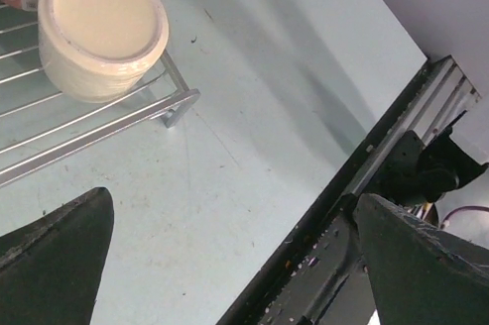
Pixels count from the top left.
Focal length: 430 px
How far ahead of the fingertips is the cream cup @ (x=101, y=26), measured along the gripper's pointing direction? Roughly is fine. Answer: 21 cm
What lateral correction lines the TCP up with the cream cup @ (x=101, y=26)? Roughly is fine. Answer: 10 cm to the left
